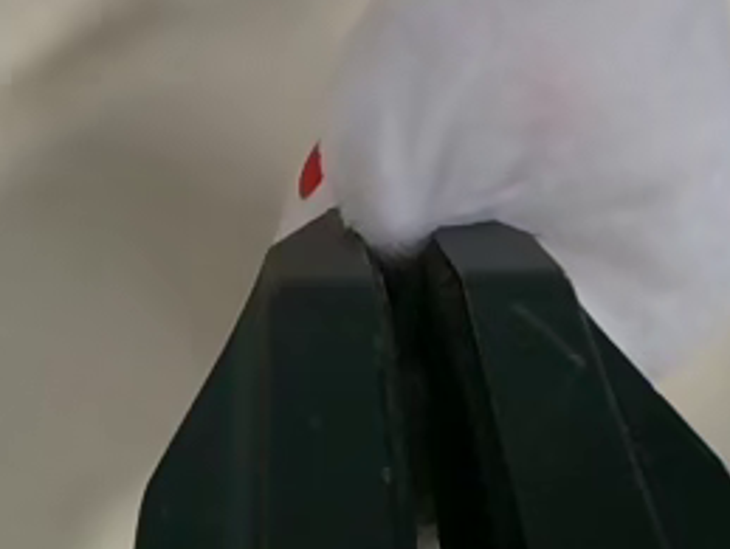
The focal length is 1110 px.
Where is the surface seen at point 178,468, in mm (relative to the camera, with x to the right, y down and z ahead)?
(-11, 11, 67)

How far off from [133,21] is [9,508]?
0.08 meters

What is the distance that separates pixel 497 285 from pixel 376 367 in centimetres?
1.2

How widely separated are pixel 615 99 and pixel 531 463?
4.4cm

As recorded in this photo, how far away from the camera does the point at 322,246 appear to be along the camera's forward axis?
86 mm

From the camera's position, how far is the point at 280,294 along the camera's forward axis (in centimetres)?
7.8

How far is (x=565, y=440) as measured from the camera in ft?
0.22

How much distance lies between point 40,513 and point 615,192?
0.08 m

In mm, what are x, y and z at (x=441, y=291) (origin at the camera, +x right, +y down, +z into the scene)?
(5, 1, 80)

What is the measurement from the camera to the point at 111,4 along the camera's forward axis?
176 mm

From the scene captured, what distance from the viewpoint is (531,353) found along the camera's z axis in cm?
7.2

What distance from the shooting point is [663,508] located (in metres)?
0.07

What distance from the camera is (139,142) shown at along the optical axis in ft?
0.54

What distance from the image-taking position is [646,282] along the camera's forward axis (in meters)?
0.10

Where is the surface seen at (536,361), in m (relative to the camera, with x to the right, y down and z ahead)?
(0.011, 0.005, 0.072)

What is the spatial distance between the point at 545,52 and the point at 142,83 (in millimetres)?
90

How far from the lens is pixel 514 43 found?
95mm
